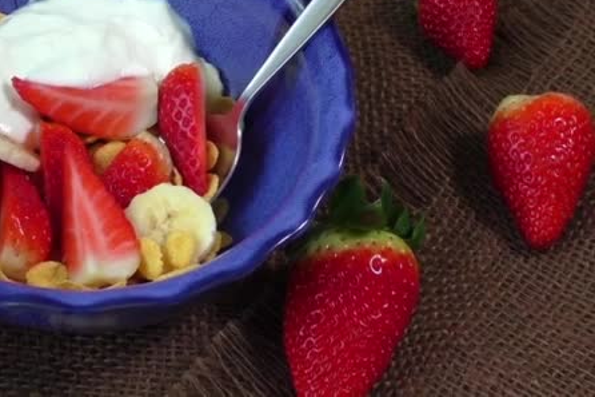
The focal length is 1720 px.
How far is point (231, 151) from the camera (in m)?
0.515
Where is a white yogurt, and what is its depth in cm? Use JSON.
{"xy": [52, 52], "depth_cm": 50.8}
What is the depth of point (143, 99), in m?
0.507
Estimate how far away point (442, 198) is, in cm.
54.1
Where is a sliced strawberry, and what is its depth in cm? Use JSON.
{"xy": [94, 227], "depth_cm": 47.3}
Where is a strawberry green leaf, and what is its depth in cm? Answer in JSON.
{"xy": [370, 213], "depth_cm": 49.0}
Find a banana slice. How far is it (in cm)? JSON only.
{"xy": [174, 217], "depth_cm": 48.6}
